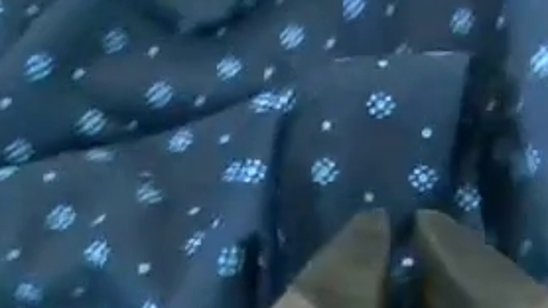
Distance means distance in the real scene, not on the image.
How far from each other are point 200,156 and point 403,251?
0.142ft

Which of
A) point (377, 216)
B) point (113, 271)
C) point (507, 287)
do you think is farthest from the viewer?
point (113, 271)

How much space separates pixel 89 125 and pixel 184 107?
0.064ft

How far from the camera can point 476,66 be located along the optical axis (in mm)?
120

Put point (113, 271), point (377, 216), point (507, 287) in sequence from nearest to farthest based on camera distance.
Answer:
point (507, 287), point (377, 216), point (113, 271)

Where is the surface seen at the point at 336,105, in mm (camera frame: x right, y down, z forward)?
(12, -9, 116)

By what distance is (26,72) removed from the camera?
0.441 feet

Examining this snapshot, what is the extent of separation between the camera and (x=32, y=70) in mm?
134

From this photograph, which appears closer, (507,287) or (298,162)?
(507,287)

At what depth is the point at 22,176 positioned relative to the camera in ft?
0.44

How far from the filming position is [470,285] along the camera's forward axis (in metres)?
0.07

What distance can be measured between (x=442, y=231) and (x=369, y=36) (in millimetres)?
54

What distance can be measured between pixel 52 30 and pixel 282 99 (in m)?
0.05

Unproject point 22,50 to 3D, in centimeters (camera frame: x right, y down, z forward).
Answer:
(-5.0, -2.1, 13.4)

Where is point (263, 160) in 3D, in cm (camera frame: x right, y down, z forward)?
(-0.2, 0.1, 11.6)

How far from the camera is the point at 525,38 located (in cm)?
11.1

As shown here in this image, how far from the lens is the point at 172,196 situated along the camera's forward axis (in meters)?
0.13

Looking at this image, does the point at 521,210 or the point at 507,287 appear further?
the point at 521,210

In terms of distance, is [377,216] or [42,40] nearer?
[377,216]

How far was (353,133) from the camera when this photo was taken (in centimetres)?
11.5

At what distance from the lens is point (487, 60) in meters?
0.12

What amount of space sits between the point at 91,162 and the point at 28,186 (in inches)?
0.52

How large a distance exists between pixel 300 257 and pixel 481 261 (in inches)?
1.60
